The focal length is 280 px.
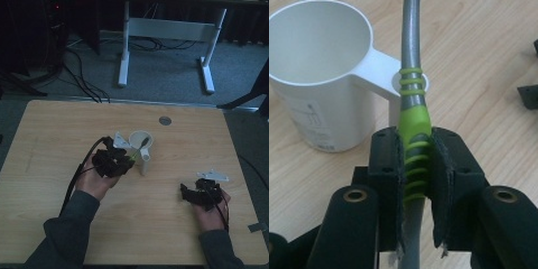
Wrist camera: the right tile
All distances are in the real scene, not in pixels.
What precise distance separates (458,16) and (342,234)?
1.095 feet

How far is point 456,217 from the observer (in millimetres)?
81

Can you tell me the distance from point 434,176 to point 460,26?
28.1cm

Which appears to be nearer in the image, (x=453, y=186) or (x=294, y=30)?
(x=453, y=186)

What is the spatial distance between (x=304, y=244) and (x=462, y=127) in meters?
0.217

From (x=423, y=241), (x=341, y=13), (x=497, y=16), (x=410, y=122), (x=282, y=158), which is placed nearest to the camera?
(x=410, y=122)

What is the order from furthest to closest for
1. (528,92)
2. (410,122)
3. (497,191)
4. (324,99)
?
1. (528,92)
2. (324,99)
3. (410,122)
4. (497,191)

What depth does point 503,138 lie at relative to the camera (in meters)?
0.264

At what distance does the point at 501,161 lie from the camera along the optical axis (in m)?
0.252

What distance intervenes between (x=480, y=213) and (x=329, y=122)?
5.68 inches

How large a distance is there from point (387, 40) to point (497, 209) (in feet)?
0.913

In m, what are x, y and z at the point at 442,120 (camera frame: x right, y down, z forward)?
(0.036, -0.013, 0.269)

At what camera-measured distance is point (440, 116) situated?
0.271m

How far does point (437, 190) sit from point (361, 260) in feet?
0.140

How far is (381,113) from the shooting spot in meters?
0.268

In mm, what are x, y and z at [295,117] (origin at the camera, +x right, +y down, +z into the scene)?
(-77, -12, 197)

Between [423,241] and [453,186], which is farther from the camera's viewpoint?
[423,241]

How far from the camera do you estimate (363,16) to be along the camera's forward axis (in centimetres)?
18.4

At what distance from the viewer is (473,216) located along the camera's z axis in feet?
0.264

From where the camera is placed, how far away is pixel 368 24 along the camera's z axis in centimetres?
18.2

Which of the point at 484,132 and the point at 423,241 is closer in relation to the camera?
the point at 423,241

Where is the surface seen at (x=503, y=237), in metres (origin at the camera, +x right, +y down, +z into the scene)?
(0.021, 0.022, 0.061)

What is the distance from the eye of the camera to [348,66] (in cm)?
22.9
